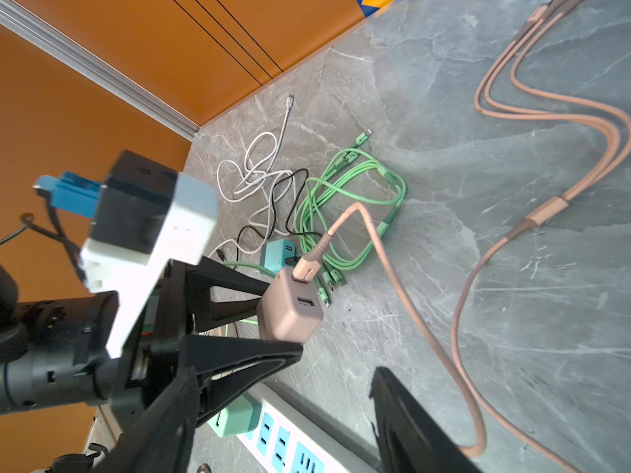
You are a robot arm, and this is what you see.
### Need depth of the surface at <419, 377> from the camera. [mm] Roughly is fine.
It's 236 mm away.

### Report the depth value at the surface at <196, 347>. [mm] Roughly is fine.
I'd estimate 139 mm.

### Tell me which of the surface at <509, 394> and the surface at <308, 440> sits nearer to the lens.
I'd say the surface at <509, 394>.

### what depth is the surface at <53, 414> at
[mm] Roughly is fine.
Estimated at 576 mm.

### Estimate the camera's range to the surface at <226, 252>. [mm] Roughly is fine.
Somewhere near 473 mm.

